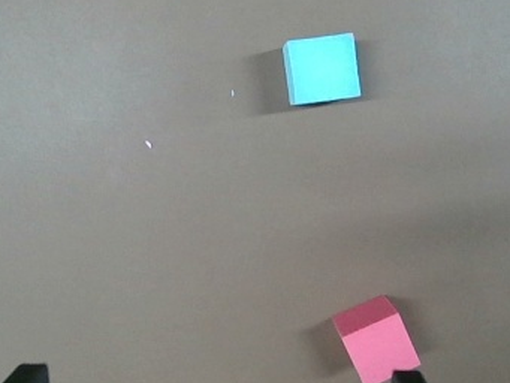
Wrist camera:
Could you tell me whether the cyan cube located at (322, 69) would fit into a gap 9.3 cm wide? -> Yes.
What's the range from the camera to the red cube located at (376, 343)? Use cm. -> 56.7 cm.
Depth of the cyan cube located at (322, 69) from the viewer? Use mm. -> 534 mm.
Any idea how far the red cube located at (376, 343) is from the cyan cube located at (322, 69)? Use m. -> 0.269 m.
